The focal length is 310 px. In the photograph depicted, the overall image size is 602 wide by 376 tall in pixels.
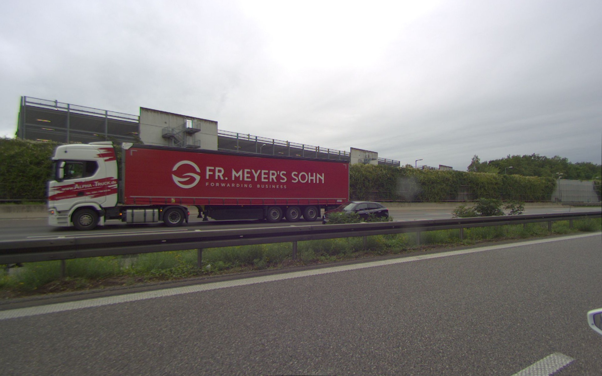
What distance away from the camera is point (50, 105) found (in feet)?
140

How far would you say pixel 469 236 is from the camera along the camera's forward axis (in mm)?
9783

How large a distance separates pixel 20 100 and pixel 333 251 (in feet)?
171

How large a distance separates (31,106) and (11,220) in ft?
112

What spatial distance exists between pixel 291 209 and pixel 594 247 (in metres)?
13.9

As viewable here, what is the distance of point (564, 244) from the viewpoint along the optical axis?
8.83 m

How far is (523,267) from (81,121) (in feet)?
191

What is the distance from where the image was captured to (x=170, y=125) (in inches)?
2111

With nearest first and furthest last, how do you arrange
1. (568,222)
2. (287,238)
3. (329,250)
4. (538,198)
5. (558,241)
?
1. (287,238)
2. (329,250)
3. (558,241)
4. (568,222)
5. (538,198)

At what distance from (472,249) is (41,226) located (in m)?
17.9

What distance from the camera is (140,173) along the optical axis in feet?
49.6

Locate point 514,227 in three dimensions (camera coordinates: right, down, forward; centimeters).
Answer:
(800, 136, 1170)

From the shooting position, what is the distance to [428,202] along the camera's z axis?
121 feet

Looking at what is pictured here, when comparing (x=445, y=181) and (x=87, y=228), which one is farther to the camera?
(x=445, y=181)

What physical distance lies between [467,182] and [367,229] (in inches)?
1652

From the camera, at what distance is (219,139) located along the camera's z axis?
6320 centimetres

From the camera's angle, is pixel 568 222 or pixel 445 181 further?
pixel 445 181

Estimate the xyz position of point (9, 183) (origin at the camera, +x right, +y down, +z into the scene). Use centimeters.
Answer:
(-1885, -39, 1983)

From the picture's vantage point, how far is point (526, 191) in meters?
50.8

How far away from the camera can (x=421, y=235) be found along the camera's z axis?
356 inches

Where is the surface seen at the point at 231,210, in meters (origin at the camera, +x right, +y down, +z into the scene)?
(-4.10, 1.12, 17.59)

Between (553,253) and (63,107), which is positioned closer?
(553,253)

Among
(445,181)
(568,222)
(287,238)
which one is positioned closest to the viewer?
(287,238)
